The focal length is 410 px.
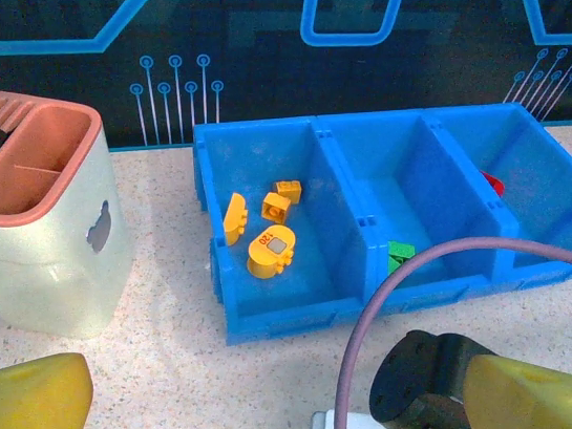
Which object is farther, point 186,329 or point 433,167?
point 433,167

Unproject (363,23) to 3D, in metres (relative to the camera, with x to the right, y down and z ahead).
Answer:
(0.104, -0.257, 0.560)

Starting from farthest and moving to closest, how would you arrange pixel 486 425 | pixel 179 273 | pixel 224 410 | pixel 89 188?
pixel 179 273, pixel 224 410, pixel 89 188, pixel 486 425

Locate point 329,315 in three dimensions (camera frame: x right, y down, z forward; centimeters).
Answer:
(4.3, 10.1, 40.7)

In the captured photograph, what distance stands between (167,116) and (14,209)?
32.3cm

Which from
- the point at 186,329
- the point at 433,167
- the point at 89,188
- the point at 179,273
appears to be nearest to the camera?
the point at 89,188

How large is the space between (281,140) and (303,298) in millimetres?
195

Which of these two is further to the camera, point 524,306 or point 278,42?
point 278,42

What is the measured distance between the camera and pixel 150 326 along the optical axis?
429 mm

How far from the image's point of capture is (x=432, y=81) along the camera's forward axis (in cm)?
66.1

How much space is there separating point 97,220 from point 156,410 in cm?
18.8

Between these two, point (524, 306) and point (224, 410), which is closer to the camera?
point (224, 410)

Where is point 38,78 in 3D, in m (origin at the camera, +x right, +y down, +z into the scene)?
(-0.316, -0.174, 0.509)

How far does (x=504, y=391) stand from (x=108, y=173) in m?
0.351

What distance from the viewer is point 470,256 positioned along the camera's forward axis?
48.0cm

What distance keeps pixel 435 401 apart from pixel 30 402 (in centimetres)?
18.1

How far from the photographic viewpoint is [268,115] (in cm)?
63.9

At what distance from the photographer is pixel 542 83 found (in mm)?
720

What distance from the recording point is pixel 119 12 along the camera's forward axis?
1.561ft

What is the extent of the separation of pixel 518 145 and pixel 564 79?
9.45 inches

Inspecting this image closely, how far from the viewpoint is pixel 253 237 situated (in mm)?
519

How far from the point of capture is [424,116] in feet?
1.782

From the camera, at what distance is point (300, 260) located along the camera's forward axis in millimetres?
505
